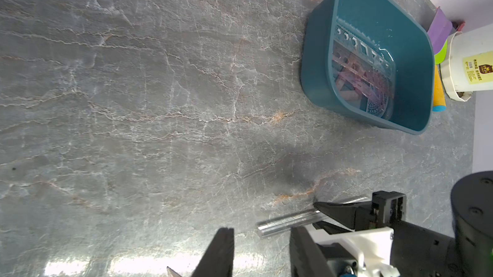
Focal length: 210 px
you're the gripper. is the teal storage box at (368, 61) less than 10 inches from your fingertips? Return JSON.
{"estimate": false}

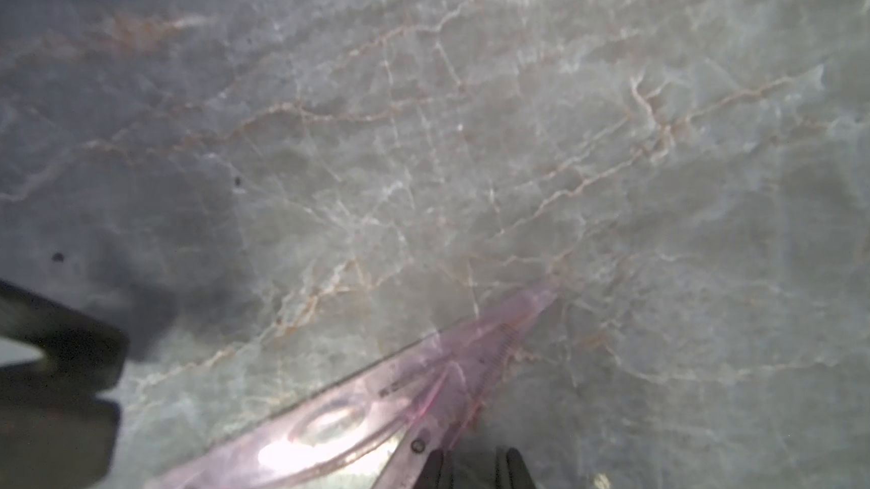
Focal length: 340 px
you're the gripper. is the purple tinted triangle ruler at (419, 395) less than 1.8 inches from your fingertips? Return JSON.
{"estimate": true}

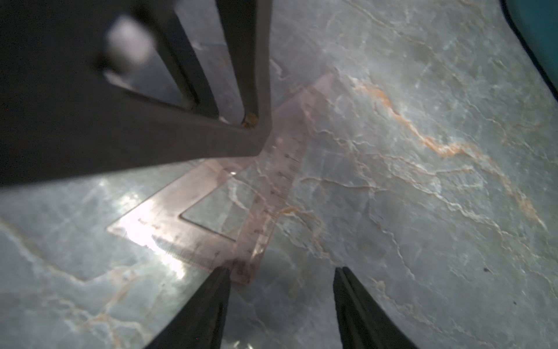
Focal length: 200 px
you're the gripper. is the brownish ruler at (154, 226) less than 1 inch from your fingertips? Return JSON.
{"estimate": false}

